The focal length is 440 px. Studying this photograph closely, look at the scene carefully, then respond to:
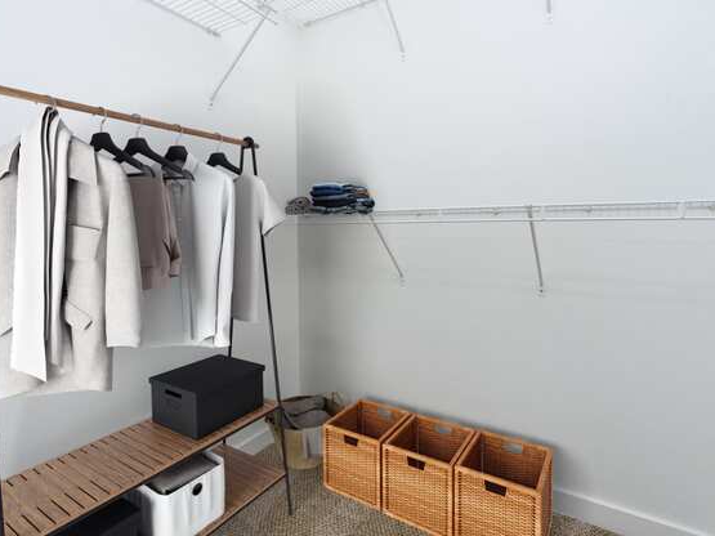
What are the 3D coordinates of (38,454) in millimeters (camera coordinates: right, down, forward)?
(-1128, 657, 1506)

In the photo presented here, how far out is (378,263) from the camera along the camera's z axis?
2264 millimetres

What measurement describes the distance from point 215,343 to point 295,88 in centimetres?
163

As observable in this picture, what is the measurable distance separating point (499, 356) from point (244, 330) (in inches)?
50.0

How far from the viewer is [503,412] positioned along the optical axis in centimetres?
200

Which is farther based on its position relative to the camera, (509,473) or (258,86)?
(258,86)

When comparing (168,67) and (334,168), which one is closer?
(168,67)

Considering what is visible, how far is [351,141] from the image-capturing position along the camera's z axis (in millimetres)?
2303

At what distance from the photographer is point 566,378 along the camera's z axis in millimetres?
1841

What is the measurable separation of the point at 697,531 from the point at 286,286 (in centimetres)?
207

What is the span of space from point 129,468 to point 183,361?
0.67m

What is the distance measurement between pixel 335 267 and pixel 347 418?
795 mm

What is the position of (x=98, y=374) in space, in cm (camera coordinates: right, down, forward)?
(-70, 29, 116)

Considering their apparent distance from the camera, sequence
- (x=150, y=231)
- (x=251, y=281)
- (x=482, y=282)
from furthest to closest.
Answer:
(x=482, y=282), (x=251, y=281), (x=150, y=231)

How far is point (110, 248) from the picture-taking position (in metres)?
1.18

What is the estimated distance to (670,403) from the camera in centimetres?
166

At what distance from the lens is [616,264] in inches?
67.1

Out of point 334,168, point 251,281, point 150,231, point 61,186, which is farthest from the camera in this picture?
point 334,168

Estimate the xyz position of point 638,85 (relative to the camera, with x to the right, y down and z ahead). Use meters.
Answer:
(1.02, -0.66, 1.62)

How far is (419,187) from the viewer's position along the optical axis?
2112 millimetres

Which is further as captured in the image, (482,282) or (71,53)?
(482,282)

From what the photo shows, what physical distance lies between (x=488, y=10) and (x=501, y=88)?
339mm

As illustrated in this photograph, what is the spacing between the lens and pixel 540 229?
1850mm
